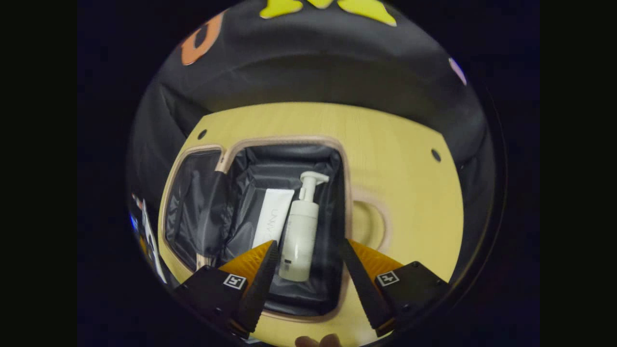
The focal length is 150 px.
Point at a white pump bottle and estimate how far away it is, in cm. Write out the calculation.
Location: (300, 231)
Endpoints: (286, 223), (316, 229)
Size in pixels = √((316 − 286)² + (229 − 223)²) = 31 px
Actual size ≈ 4.4 cm
Distance = focal length × actual size ÷ size in pixels = 150 × 4.4 ÷ 31 = 21.3 cm
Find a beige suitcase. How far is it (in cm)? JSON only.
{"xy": [287, 142], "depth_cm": 27.0}
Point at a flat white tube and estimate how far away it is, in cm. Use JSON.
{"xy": [273, 221], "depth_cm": 22.3}
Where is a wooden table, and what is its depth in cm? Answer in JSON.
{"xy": [400, 182], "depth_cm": 30.7}
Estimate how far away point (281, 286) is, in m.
0.180
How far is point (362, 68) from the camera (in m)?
0.316
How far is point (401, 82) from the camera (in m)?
0.324
